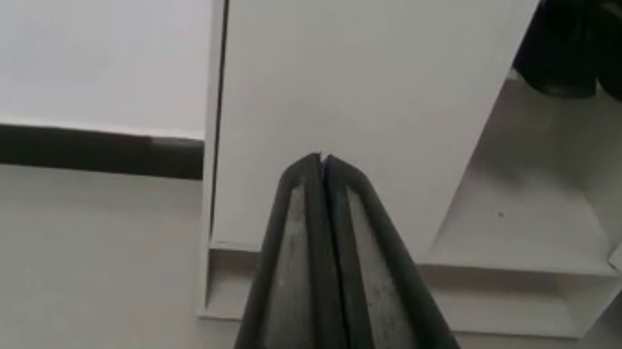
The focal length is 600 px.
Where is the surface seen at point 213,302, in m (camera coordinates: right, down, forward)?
(-0.126, 0.165, 0.760)

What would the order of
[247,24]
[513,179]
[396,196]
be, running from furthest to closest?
1. [513,179]
2. [396,196]
3. [247,24]

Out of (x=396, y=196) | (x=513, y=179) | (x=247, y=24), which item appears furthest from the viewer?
(x=513, y=179)

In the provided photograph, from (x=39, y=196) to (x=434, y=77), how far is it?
0.62 meters

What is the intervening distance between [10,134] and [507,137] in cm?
74.5

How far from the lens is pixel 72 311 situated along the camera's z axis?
0.74 metres

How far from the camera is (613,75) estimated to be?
636mm

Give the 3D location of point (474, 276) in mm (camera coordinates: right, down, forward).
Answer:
(235, 148, 875)

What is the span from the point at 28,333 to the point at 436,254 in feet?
1.67

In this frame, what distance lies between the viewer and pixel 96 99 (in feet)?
2.81

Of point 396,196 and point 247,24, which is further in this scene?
point 396,196

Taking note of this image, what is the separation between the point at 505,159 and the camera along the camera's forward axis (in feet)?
2.88

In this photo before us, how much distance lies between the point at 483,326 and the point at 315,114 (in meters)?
0.44

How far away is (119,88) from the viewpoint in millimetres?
849

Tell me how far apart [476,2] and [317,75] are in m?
0.14

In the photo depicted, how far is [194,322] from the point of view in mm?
763

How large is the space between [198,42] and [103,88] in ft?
0.53

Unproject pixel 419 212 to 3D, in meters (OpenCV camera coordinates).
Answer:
(0.116, 0.042, 0.655)

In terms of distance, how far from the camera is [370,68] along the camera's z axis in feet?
1.73

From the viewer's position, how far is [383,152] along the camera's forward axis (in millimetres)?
592

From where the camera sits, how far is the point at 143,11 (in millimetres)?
780

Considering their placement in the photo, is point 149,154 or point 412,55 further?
point 149,154

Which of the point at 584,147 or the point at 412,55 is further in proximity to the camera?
the point at 584,147
